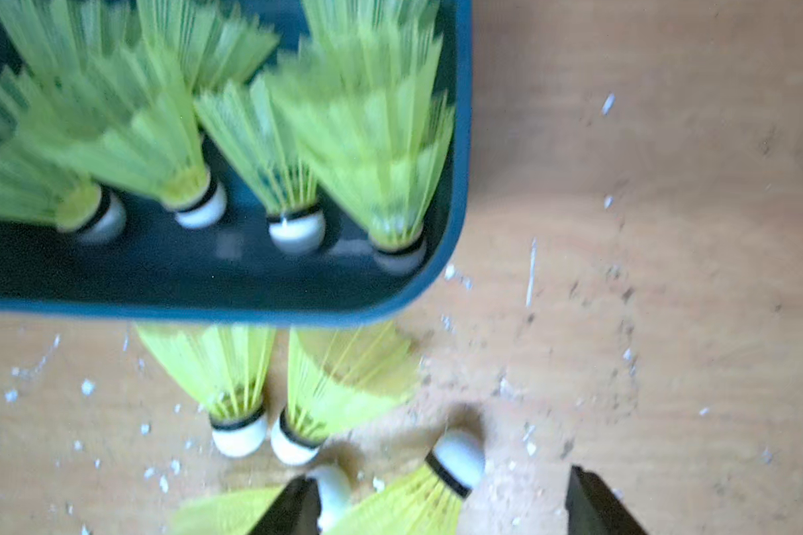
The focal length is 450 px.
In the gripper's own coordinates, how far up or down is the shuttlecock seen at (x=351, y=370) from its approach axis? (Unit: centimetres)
Shift 4.6 cm down.
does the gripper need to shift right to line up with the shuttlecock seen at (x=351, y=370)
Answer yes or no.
No
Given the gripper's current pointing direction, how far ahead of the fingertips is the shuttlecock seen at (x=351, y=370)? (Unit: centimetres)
9.2 cm more.
